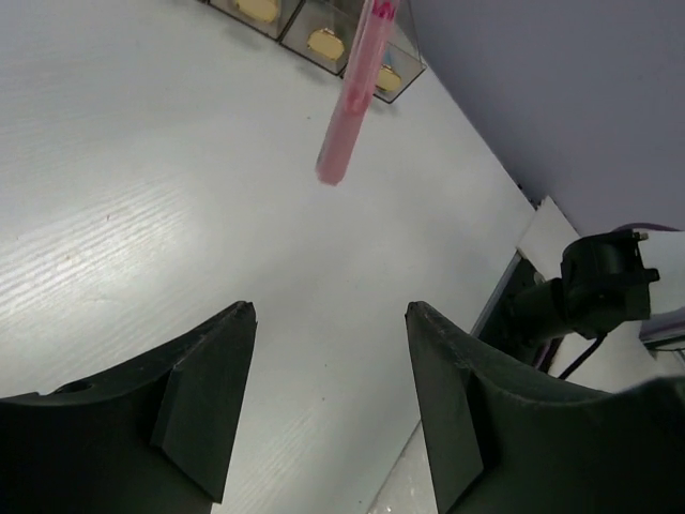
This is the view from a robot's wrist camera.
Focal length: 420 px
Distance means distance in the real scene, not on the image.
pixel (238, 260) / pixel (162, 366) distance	23.1 centimetres
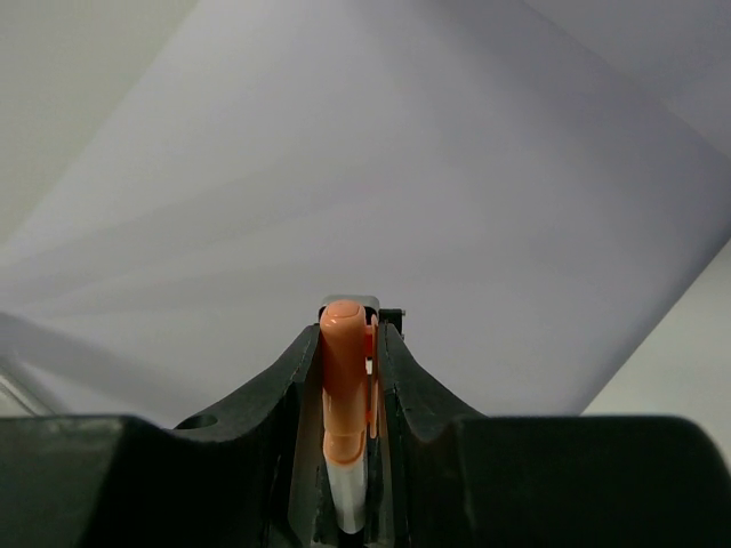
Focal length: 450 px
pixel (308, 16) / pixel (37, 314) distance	64.8 centimetres
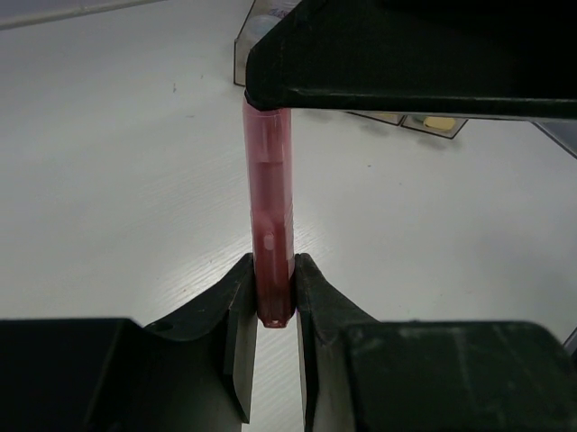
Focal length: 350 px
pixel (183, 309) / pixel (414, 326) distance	6.3 centimetres
